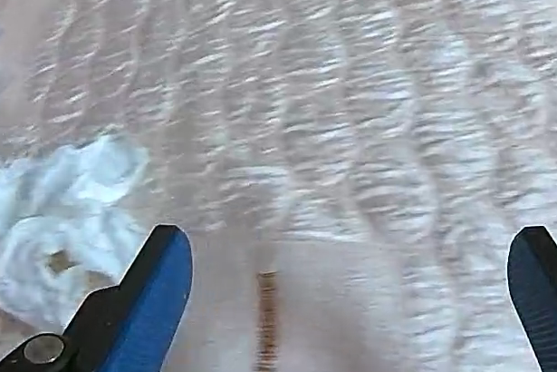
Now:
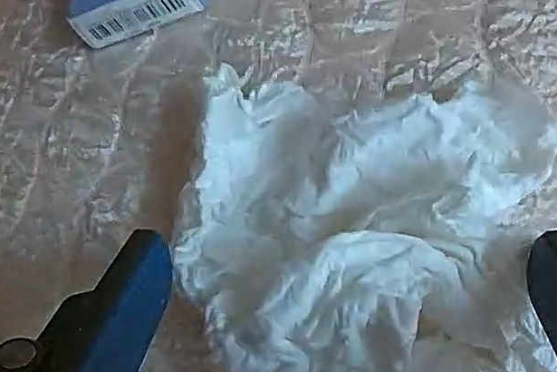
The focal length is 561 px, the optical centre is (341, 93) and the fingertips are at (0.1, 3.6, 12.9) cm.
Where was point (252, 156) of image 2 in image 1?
[5, 195]
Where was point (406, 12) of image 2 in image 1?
[87, 104]
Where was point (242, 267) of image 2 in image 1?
out of view
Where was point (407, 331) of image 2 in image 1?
[47, 260]
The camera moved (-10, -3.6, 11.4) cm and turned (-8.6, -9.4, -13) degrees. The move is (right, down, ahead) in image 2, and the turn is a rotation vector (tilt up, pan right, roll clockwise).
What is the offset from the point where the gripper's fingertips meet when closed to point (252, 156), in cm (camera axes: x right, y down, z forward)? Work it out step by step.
Match in image 1: (5, 195)
Lens distortion: too large to triangulate
Depth by eye: about 13.9 cm
Right of the camera = (x - centre x) * depth / focal length = (252 - 341) * 13.9 / 561 = -2.2 cm
Down from the camera = (y - centre y) * depth / focal length = (156 - 93) * 13.9 / 561 = 1.6 cm
From the fingertips = (right, down, depth) - fingertips = (-2.2, 1.6, 13.9) - (0.1, 3.6, 12.9) = (-2.3, -2.0, 1.0) cm
Between the fingers? maybe
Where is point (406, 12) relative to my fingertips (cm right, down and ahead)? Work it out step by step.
Match in image 1: (87, 104)
Lens distortion: too large to triangulate
Depth by eye: about 16.9 cm
Right of the camera = (x - centre x) * depth / focal length = (406 - 341) * 16.9 / 561 = 2.0 cm
Down from the camera = (y - centre y) * depth / focal length = (12 - 93) * 16.9 / 561 = -2.4 cm
From the fingertips = (right, down, depth) - fingertips = (2.0, -2.4, 16.9) - (0.1, 3.6, 12.9) = (1.9, -6.0, 4.0) cm
Between the fingers? no
